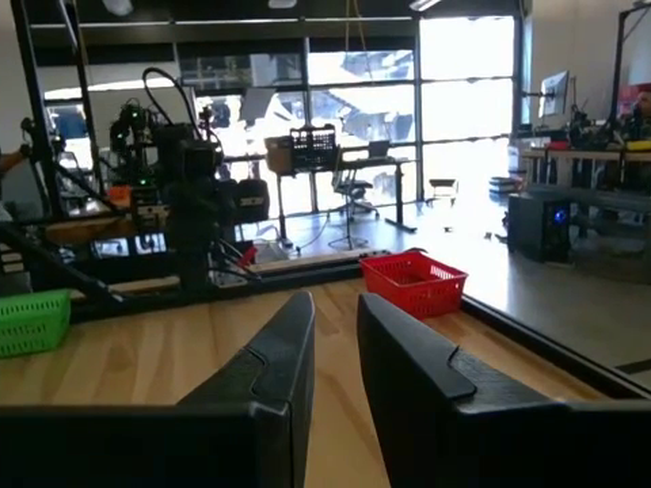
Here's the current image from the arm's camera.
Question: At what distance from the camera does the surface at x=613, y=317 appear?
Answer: The depth of the surface at x=613, y=317 is 98.9in.

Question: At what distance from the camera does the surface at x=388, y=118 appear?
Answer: The depth of the surface at x=388, y=118 is 182.4in.

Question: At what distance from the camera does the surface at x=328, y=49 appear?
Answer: The depth of the surface at x=328, y=49 is 173.8in.

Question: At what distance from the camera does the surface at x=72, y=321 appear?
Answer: The depth of the surface at x=72, y=321 is 26.6in.

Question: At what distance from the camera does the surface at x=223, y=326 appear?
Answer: The depth of the surface at x=223, y=326 is 25.2in.

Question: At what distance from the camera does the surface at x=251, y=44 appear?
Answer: The depth of the surface at x=251, y=44 is 167.6in.

